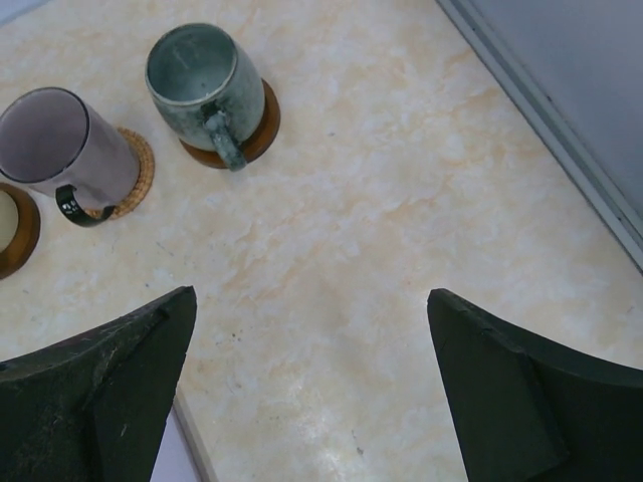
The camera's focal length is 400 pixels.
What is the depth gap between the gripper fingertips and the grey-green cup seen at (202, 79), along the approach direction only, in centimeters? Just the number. 23.1
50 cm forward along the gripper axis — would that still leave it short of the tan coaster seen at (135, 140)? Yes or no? no
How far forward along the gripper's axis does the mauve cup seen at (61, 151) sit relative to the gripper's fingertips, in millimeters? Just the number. 205
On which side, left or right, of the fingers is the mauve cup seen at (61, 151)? left
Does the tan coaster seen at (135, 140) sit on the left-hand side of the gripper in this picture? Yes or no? yes
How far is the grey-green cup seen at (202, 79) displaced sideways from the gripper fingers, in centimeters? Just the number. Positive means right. -9.4
